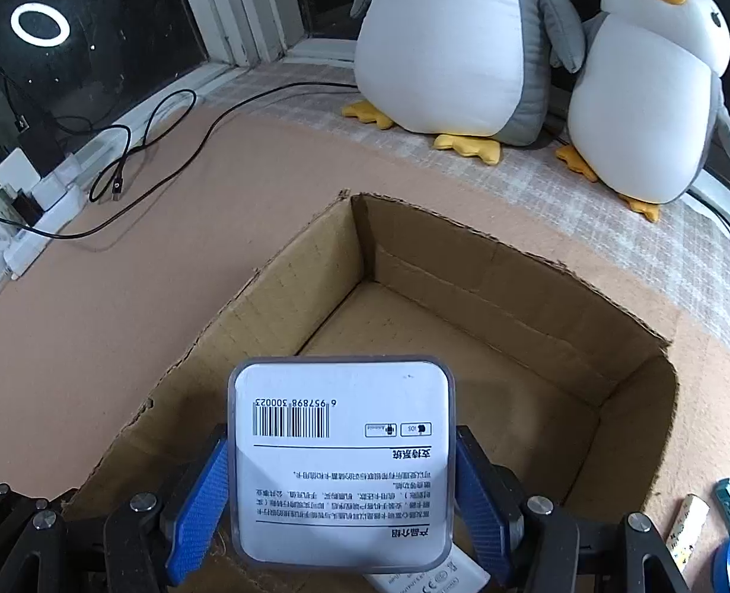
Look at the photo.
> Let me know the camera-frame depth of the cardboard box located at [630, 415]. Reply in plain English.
Its depth is about 5 inches.
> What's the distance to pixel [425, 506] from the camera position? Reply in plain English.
4 inches.
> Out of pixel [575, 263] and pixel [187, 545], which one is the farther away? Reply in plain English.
That's pixel [575, 263].
